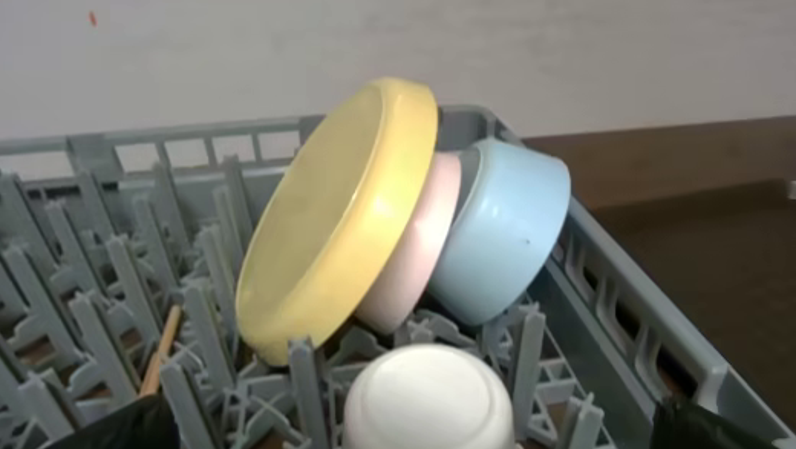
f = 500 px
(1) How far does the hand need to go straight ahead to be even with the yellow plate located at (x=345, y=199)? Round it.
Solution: 14 centimeters
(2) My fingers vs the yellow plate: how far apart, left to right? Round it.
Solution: Left by 3 centimeters
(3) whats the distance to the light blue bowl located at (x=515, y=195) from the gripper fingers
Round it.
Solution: 19 centimeters
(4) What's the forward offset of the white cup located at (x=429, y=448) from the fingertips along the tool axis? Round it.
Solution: 4 centimeters
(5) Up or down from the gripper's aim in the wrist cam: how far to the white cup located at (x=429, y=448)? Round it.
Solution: Down by 5 centimeters
